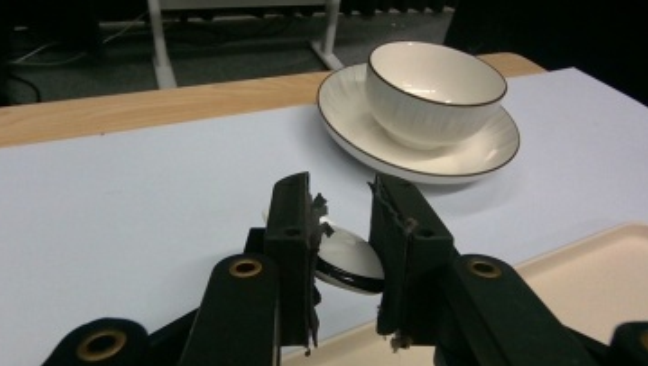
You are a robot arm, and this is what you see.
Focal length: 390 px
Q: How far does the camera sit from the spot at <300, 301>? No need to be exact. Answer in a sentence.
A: From the look of it, the spot at <300, 301> is 8cm from the camera.
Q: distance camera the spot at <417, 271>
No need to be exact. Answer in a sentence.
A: The camera depth at the spot at <417, 271> is 8cm.
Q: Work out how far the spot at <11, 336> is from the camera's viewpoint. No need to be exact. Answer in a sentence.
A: From the viewpoint of this photo, the spot at <11, 336> is 19cm away.
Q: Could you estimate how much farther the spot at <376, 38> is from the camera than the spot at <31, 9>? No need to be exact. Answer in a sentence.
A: How much farther the spot at <376, 38> is than the spot at <31, 9> from the camera: 62cm.
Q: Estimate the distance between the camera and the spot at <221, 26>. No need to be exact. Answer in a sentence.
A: In camera coordinates, the spot at <221, 26> has a depth of 205cm.
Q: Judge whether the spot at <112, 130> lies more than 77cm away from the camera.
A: no
